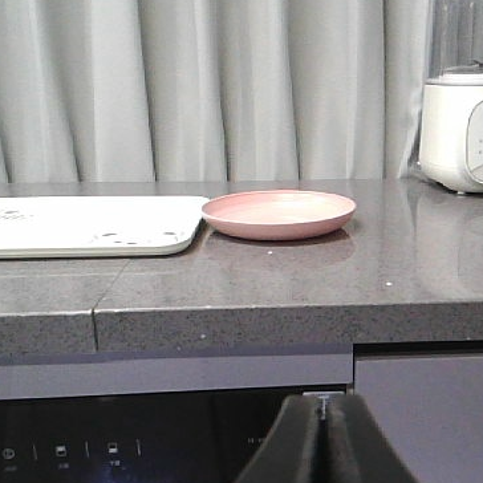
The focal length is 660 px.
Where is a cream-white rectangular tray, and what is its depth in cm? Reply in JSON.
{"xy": [43, 226], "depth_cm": 83.1}
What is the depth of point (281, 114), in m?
1.148
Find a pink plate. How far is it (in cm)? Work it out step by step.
Pixel: (276, 214)
Edges: (203, 214), (350, 214)
Apparent size = 350 − 203 = 147 px
True size ≈ 17.9 cm
Distance = focal length × true size / apparent size = 660 × 17.9 / 147 = 80.4 cm
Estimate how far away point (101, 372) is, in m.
0.599
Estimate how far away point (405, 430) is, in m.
0.641
